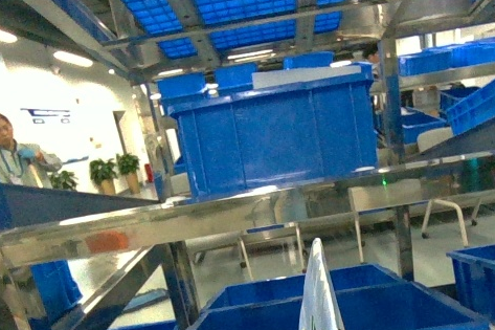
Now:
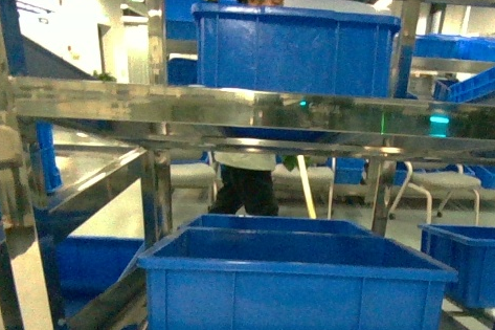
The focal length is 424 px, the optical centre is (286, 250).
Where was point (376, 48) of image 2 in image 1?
[354, 105]
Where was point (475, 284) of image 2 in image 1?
out of view
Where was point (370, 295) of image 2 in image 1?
out of view
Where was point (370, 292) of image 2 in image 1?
out of view
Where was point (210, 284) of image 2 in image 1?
out of view
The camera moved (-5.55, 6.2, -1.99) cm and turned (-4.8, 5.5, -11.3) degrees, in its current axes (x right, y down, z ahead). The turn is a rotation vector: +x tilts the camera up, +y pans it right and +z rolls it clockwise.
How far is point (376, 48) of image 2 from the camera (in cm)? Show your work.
Same point in image 1: (354, 105)
Lens distortion: small
With the camera's turn undone = (354, 105) rotated by (4.8, -5.5, 11.3) degrees = (345, 79)
Disparity in x = 345 - 376 = -31 px
Pixels from centre = 345 - 286 = 59 px
Depth = (focal length * move right - pixels from centre * move ahead) / disparity = (424 * (-5.55) - 59 * (-1.99)) / (-31) = (-2353.2 - (-117.41)) / (-31) = -2235.79 / (-31) = 72.1 cm
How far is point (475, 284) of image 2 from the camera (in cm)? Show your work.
Same point in image 1: out of view, so can't triangulate
Depth ≈ 101.7 cm
